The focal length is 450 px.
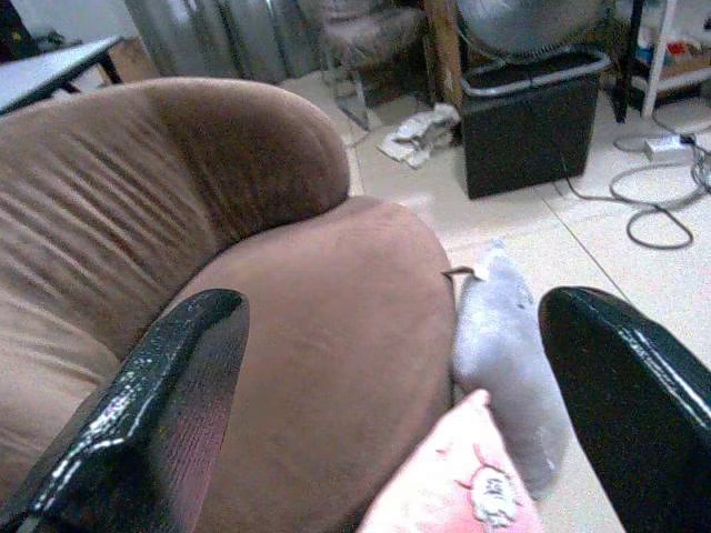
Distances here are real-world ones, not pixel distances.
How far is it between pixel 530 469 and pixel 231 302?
813mm

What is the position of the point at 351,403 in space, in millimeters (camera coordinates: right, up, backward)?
(-5, -171, -572)

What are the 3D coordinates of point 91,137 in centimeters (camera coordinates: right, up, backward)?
(-45.5, 22.4, -79.2)

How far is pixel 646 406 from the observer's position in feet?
0.226

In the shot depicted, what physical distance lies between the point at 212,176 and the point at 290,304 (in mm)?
340

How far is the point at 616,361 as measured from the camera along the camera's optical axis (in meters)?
0.076

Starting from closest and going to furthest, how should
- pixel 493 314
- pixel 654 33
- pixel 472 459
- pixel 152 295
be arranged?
pixel 472 459 < pixel 493 314 < pixel 152 295 < pixel 654 33

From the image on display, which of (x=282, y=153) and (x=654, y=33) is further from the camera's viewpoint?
(x=654, y=33)

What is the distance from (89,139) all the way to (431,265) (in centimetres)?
62.2

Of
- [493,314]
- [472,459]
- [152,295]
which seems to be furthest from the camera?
[152,295]

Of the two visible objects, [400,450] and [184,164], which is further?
[184,164]

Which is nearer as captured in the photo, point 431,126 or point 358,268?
point 358,268

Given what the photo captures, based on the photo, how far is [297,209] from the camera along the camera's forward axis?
0.954 meters

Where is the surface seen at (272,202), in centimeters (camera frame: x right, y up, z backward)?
(-17.0, 13.2, -93.9)

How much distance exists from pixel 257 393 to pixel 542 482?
0.521 metres

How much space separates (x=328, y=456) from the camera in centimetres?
53.4

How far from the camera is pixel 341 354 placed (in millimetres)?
619

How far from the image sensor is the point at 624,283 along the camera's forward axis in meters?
1.108

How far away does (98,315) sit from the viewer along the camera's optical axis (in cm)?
72.9

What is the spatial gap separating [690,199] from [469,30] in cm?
79.0

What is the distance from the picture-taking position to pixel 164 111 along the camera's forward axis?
0.853 m

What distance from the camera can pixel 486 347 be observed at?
62.4cm

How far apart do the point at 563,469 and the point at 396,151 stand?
4.428ft
